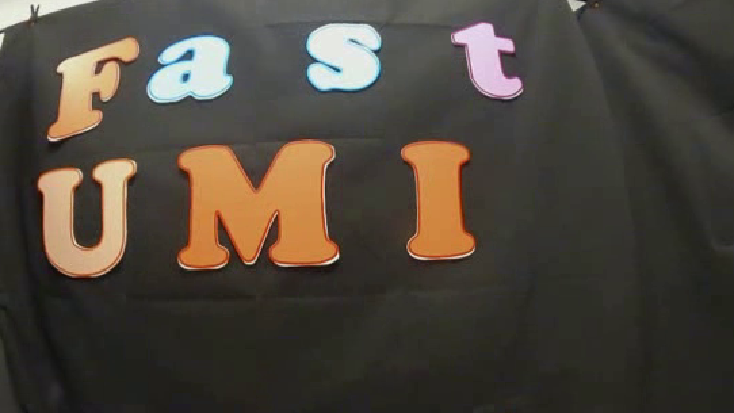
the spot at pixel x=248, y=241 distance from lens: 103.8 cm
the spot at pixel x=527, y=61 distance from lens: 132.5 cm
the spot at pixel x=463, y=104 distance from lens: 122.7 cm
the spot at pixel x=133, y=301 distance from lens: 99.1 cm
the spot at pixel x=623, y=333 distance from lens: 101.5 cm
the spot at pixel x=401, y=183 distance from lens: 112.3 cm
